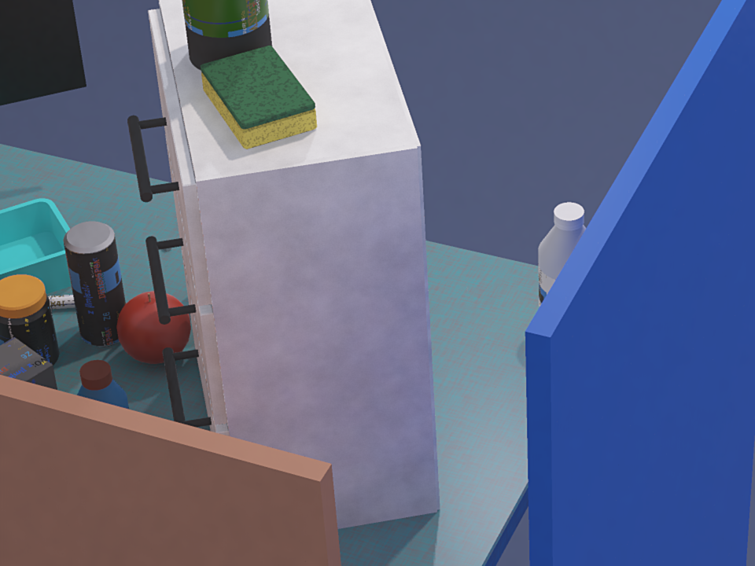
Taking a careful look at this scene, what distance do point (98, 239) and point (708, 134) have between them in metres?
0.68

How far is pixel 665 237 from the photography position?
1.93 m

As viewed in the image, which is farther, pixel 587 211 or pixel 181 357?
pixel 587 211

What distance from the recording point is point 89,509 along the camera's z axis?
1790mm

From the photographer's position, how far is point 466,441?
2.26m

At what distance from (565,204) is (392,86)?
0.36m

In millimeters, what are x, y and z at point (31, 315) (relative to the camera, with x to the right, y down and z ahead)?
(-355, 34, 2330)

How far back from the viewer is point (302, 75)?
2014mm

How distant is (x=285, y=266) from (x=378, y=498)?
0.30 m

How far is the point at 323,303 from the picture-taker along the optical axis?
6.570 feet

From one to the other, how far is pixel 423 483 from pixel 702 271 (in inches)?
13.14

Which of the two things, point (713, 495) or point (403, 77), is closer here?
point (713, 495)

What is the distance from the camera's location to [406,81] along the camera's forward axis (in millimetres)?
4241

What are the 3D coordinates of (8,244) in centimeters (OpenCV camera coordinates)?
(-41.6, -4.3, 255.2)

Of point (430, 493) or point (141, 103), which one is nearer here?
point (430, 493)

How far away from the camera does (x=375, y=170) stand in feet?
6.31

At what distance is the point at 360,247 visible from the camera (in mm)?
1971
